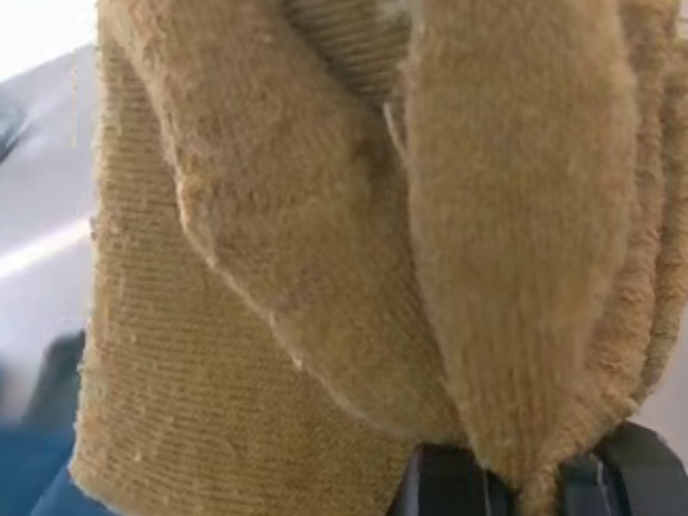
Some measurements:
What distance is the point at (650, 47) from the camera at, in inches?
=> 3.2 in
the depth at the point at (588, 75), in inches?
=> 2.6 in
Report the depth value at the point at (318, 150). Give it in inches.
=> 3.1 in
Can you estimate how far the point at (448, 489) is from the point at (318, 150), in inches?
=> 1.3 in
In this picture, how far from the camera is the point at (582, 286), in inches?
=> 2.7 in
Let me check the distance from the point at (446, 288) to the point at (631, 90). Give it in inches.
=> 0.9 in
Depth to the point at (446, 288), please. Give it in inches.
=> 2.8 in
How far would I have to move to get from the point at (588, 75) to the point at (650, 47) in a straight line, in inches?
=> 0.7 in
